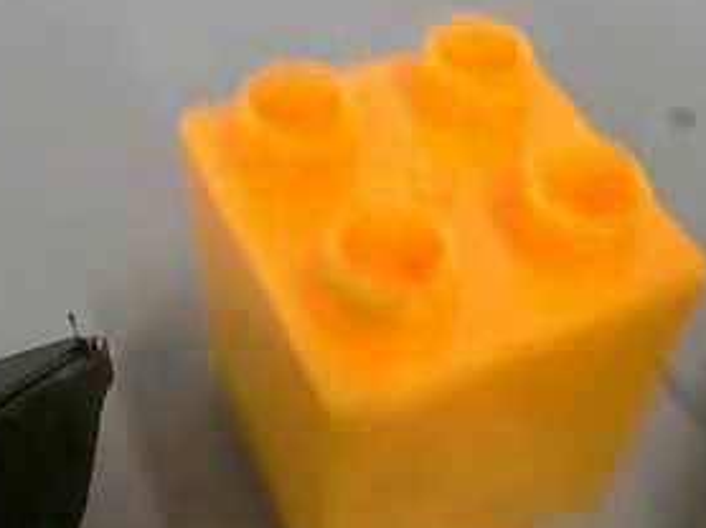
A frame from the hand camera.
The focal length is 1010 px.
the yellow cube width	0.042 m
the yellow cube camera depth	0.073 m
